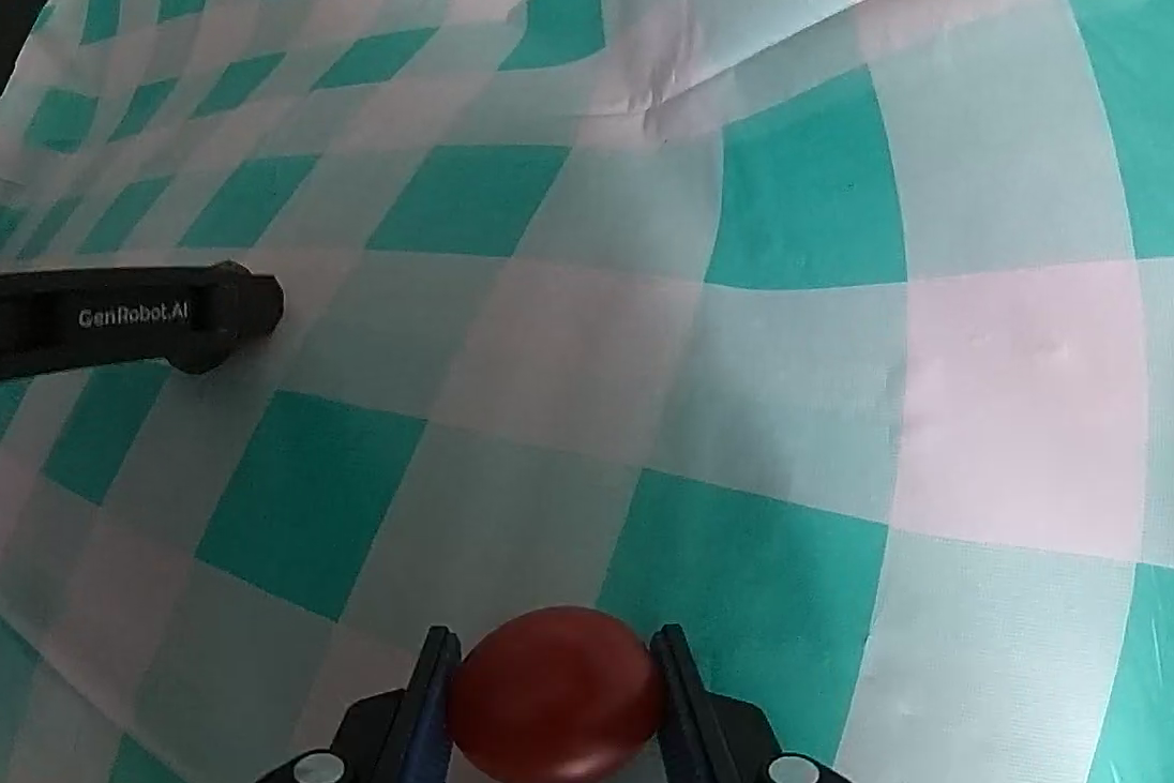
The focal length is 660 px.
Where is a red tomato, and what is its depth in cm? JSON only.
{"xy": [557, 695], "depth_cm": 9.6}
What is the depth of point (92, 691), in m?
0.167
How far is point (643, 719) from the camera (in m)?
0.098
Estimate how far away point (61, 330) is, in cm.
10.5
